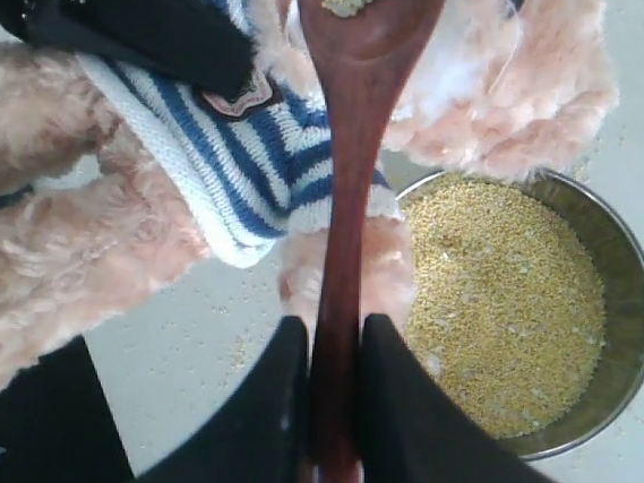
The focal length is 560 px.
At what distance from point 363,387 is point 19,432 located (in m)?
0.395

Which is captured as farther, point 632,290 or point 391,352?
point 632,290

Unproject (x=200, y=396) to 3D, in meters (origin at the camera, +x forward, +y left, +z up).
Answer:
(0.376, 0.079, -0.101)

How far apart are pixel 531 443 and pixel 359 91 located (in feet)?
0.712

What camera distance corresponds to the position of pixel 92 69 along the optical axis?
200 mm

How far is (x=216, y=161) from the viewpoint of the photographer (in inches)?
8.39

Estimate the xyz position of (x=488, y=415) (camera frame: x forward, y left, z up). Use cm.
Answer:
(28.0, -8.2, -8.5)

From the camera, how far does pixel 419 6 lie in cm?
11.1

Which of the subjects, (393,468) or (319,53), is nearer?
(393,468)

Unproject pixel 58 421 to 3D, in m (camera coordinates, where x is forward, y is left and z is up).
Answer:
(0.404, 0.183, -0.125)

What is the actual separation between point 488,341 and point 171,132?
0.184 meters

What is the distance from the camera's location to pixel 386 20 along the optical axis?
111 mm

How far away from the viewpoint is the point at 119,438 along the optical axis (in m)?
0.391

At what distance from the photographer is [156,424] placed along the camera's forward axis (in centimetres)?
38.5

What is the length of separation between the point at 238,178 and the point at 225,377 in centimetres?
19.4

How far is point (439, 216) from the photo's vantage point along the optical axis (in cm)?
29.5

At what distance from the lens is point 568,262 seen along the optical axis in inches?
11.03

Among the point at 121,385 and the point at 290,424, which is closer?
the point at 290,424

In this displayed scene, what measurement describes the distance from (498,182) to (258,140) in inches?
5.41

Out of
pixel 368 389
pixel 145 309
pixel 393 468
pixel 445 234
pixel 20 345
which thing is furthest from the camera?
pixel 145 309

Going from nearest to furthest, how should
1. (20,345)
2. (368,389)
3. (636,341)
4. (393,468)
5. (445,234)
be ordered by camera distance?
(393,468) < (368,389) < (20,345) < (636,341) < (445,234)

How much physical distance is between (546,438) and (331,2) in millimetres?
230

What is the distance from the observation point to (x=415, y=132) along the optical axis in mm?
223
